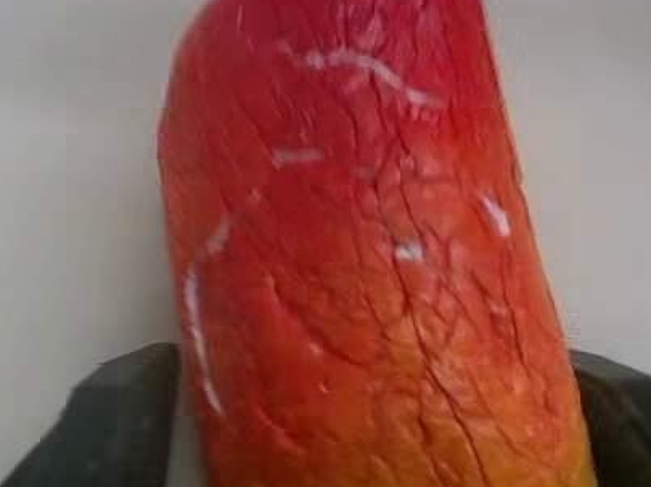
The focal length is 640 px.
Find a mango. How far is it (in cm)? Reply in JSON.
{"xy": [378, 346], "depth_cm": 6.5}
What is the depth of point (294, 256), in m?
0.068
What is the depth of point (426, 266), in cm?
6.6
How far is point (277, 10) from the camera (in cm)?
7.4
